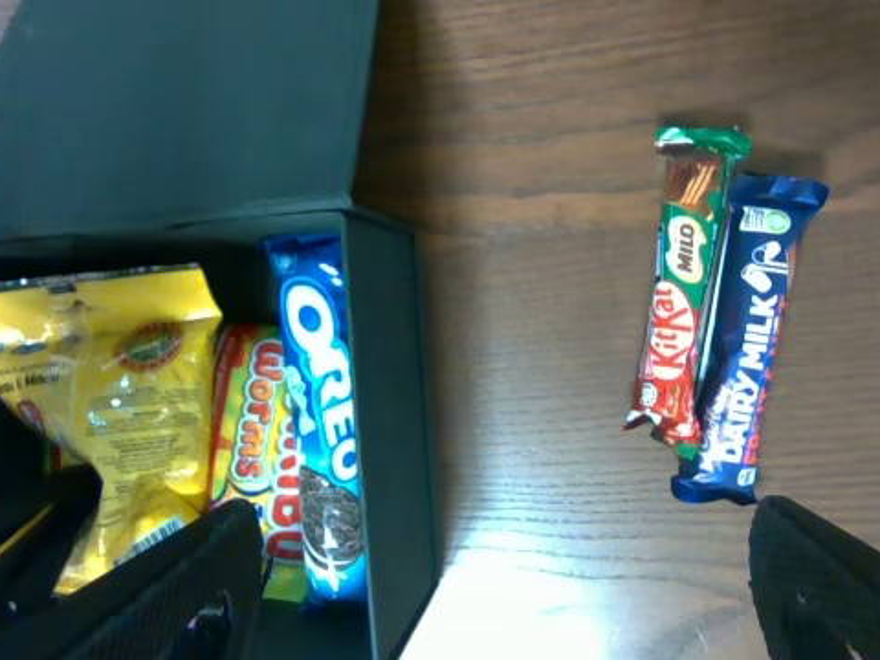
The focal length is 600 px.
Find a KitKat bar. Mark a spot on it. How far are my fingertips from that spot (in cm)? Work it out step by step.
Where the fingertips would meet: at (495, 545), depth ≈ 9.5 cm
KitKat bar: at (704, 153), depth ≈ 24.9 cm
Ahead = object depth - fingertip depth = 24.9 - 9.5 = 15.4 cm
Right of the fingertips ≈ 8.8 cm
Down from the fingertips ≈ -10.8 cm
Total distance = sqrt(ahead^2 + right^2 + down^2) = sqrt(15.4^2 + 8.8^2 + (-10.8)^2) = 20.8 cm
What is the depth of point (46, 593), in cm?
24.3
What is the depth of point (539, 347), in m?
0.288
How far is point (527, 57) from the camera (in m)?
0.280
